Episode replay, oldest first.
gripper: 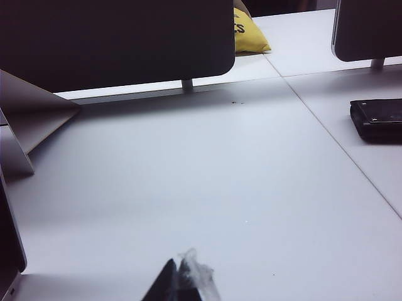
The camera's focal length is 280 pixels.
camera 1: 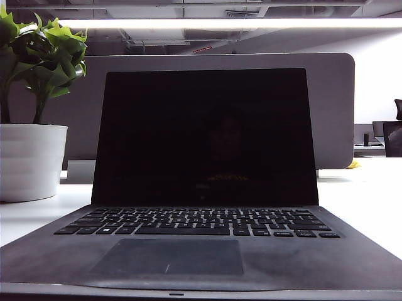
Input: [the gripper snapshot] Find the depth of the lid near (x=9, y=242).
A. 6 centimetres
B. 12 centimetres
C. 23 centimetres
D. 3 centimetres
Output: C.
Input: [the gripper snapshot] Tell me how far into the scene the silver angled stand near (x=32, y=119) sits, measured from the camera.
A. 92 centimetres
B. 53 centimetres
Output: B.
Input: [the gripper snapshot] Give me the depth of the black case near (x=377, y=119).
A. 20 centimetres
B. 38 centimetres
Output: B.
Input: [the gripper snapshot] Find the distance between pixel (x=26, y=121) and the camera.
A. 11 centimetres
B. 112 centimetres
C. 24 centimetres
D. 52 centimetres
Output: D.
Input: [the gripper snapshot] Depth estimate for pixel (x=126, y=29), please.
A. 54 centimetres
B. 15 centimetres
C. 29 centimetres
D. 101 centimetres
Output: A.
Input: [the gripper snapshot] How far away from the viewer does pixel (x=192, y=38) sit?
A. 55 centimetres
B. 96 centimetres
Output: A.
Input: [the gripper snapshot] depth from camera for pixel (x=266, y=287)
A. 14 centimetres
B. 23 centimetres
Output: B.
